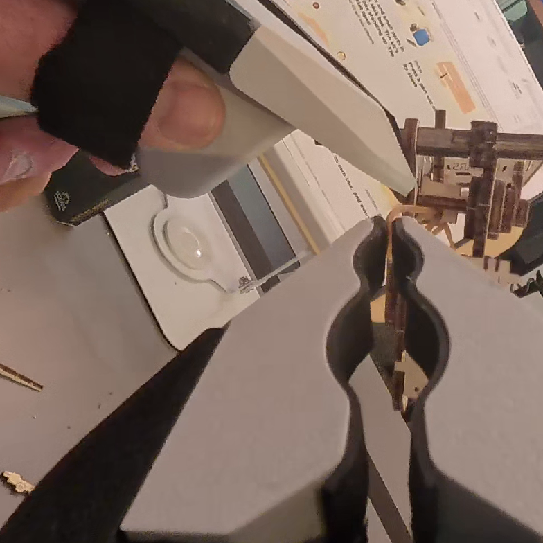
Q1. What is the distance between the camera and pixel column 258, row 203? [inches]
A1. ~31.3 in

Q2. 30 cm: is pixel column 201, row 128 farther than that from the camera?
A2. No

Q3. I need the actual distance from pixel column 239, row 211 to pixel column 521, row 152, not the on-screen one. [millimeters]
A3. ~604 mm

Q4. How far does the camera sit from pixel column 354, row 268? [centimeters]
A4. ~10.9 cm

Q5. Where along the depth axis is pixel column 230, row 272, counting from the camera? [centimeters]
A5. ~65.7 cm

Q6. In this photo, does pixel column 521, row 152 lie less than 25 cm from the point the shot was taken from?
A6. Yes

